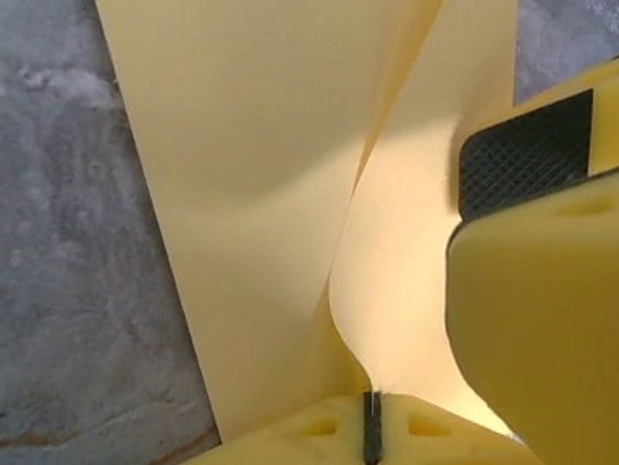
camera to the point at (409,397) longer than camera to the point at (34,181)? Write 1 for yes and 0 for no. 1
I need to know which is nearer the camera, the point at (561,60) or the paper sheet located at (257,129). paper sheet located at (257,129)
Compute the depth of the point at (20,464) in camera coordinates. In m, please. 0.069
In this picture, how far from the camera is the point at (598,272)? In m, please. 0.044
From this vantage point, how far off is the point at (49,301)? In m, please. 0.069
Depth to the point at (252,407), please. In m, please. 0.086
